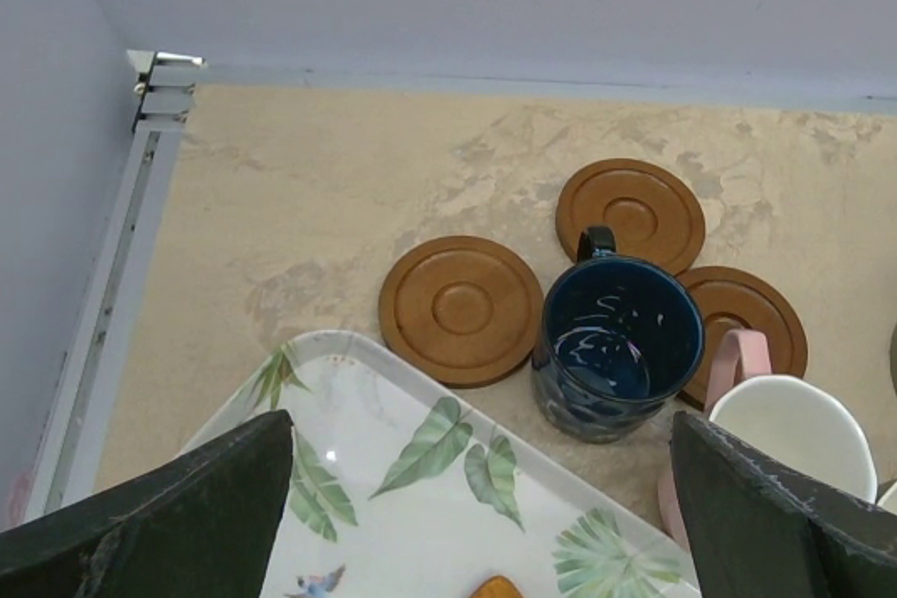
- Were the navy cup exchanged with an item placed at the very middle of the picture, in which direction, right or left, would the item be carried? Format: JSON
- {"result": "right"}
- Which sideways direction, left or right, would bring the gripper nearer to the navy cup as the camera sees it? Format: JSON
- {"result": "right"}
